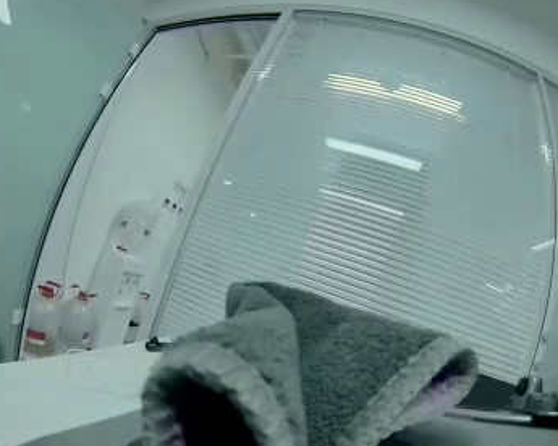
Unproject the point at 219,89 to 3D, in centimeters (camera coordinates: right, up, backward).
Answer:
(-69.0, 163.2, -281.6)

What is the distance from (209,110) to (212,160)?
222.0 centimetres

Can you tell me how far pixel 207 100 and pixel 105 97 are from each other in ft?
5.179

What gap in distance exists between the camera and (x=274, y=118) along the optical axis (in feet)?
3.066

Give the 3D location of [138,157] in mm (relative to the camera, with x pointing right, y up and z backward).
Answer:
(-1211, 613, -1966)

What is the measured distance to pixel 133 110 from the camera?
1794 mm

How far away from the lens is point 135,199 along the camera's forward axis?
2040 mm

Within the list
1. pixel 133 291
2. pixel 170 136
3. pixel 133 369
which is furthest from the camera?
pixel 170 136

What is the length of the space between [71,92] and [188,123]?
146.2cm

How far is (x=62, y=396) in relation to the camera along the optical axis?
243 millimetres

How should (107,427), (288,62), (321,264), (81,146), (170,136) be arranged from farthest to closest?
(170,136)
(81,146)
(288,62)
(321,264)
(107,427)

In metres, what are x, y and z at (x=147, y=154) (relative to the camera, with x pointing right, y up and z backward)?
(-1.172, 0.662, -2.068)

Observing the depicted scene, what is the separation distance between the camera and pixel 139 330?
72.7 cm

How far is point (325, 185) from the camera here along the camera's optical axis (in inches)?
32.10

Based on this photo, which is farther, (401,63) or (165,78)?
(165,78)

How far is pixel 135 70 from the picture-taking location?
1.675 meters

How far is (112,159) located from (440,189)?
211.1 centimetres

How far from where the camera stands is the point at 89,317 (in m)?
1.487

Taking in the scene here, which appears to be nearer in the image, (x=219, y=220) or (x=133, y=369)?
(x=133, y=369)

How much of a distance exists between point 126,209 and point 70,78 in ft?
3.852

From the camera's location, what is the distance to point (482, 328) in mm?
588

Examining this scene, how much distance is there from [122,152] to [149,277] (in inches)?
46.58

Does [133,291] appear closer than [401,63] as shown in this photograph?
No
